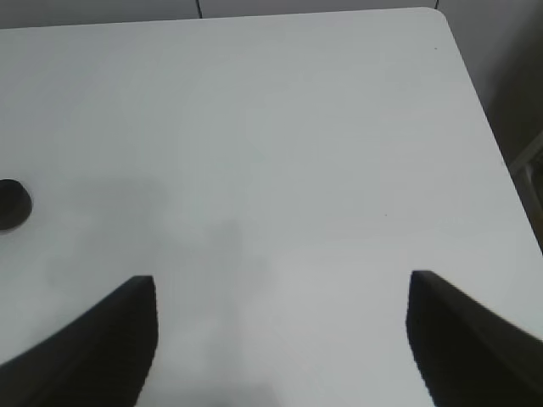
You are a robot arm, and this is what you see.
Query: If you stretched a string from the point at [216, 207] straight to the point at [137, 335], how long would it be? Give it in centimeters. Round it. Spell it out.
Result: Thirty-two centimetres
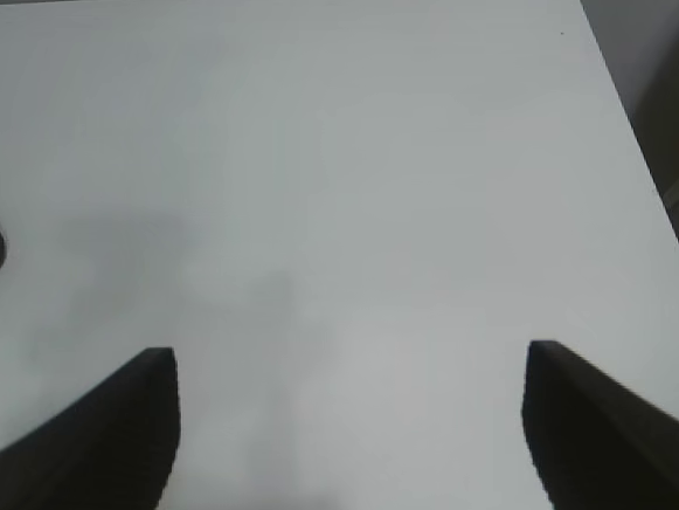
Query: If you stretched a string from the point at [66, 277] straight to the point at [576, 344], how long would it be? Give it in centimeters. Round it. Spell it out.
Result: Thirty-four centimetres
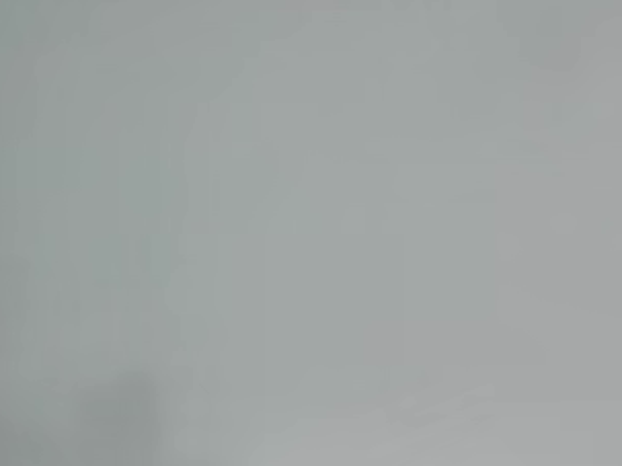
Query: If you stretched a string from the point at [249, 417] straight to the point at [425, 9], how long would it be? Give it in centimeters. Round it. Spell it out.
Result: Twenty-three centimetres
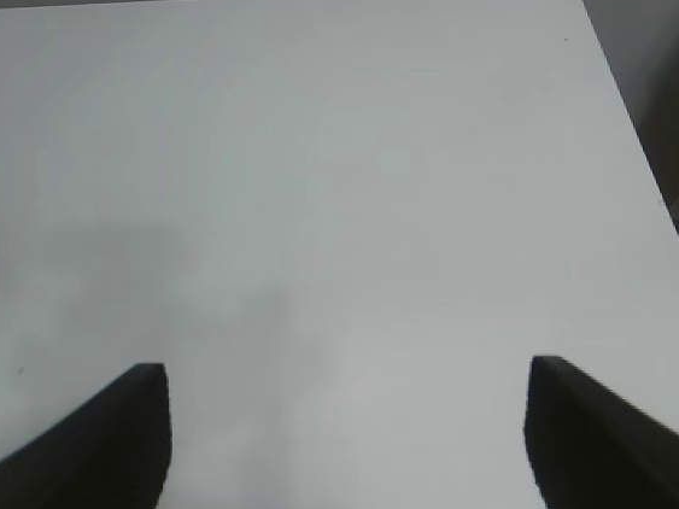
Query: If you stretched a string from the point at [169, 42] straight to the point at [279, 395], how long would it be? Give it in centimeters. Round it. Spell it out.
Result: Thirty-three centimetres
